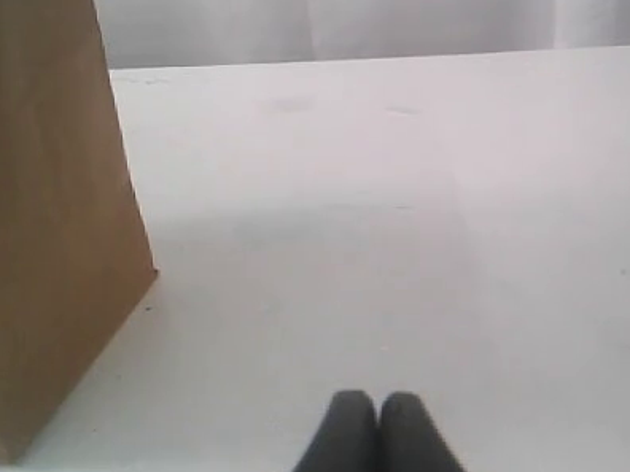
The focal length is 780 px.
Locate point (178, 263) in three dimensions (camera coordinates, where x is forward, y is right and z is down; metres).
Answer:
(0.467, -0.080, 0.016)

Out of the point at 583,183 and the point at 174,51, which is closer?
the point at 583,183

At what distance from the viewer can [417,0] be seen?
2.567ft

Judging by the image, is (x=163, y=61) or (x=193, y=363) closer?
(x=193, y=363)

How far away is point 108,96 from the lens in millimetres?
400

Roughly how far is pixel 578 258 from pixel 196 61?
1.715 ft

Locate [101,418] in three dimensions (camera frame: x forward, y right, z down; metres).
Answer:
(0.364, -0.096, 0.083)

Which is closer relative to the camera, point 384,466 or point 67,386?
point 384,466

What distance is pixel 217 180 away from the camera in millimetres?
553

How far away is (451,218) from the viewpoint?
0.49 metres

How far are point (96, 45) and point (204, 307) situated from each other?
5.66 inches

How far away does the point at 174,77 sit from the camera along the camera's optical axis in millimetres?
729

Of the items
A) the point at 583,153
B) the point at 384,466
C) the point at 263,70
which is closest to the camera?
the point at 384,466

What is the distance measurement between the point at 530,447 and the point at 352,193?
23.9 centimetres

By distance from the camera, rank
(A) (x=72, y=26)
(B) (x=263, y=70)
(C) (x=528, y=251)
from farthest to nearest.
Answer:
(B) (x=263, y=70)
(C) (x=528, y=251)
(A) (x=72, y=26)

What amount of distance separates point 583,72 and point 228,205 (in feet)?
1.14

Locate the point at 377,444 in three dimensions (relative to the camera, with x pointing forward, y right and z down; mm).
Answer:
(97, 8, 26)

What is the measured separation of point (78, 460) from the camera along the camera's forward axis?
34.3 centimetres

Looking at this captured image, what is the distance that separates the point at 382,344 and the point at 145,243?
149mm

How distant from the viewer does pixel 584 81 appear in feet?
2.14

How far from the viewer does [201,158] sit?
0.58m

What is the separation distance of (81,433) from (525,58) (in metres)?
0.52

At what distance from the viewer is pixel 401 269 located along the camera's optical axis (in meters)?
0.44
